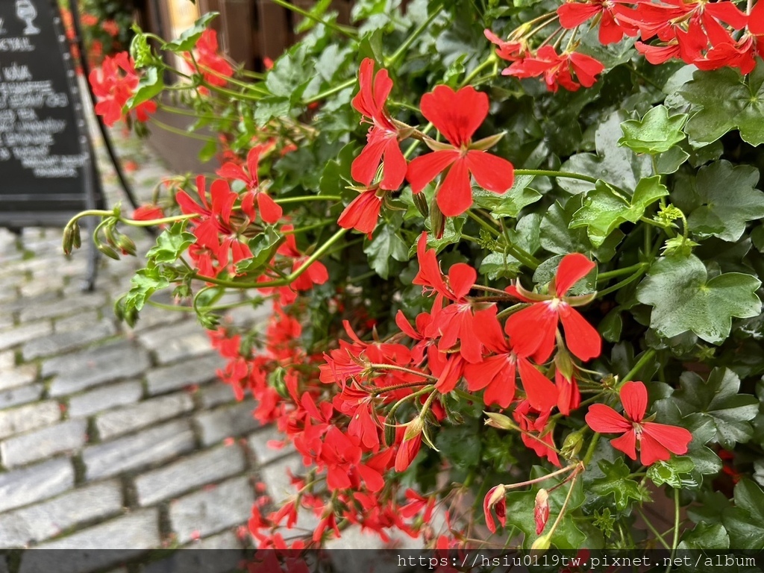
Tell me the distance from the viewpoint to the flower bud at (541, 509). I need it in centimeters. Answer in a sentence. Looking through the camera, the flower bud at (541, 509) is about 29.0 cm away.
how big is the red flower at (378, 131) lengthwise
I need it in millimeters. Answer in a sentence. Tip to tip, the red flower at (378, 131) measures about 44 mm.
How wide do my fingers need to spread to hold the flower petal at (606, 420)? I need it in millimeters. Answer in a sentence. The true width of the flower petal at (606, 420) is 10 mm.
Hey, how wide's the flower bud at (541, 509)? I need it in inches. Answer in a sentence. Edge to edge, the flower bud at (541, 509) spans 0.2 in.
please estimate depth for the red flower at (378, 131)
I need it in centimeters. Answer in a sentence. The range from the camera to the red flower at (378, 131) is 28.0 cm.
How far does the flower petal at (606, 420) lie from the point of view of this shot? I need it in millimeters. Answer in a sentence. The distance from the camera to the flower petal at (606, 420) is 304 mm.
